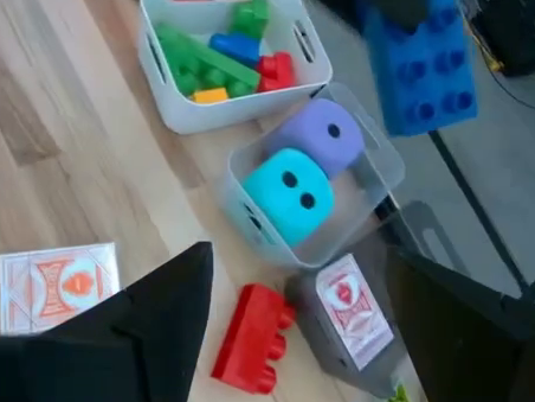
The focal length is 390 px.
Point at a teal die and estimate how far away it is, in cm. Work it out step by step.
Pixel: (288, 192)
Edge pixels: (267, 160), (319, 226)
Apparent size = √((319 - 267)² + (226 - 160)²) = 84 px
Real size ≈ 8.2 cm
Depth = focal length × real size / apparent size = 390 × 8.2 / 84 = 38.1 cm
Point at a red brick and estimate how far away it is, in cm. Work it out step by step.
Pixel: (253, 333)
Edge pixels: (228, 328), (286, 349)
Apparent size = √((286 - 228)² + (349 - 328)²) = 62 px
Real size ≈ 6.2 cm
Depth = focal length × real size / apparent size = 390 × 6.2 / 62 = 39.0 cm
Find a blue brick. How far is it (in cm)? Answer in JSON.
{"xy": [424, 56], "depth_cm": 14.7}
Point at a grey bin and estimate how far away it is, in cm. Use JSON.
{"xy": [329, 333], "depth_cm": 39.1}
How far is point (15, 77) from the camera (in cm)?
37.8
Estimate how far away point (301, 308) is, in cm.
40.8
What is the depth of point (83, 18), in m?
0.427
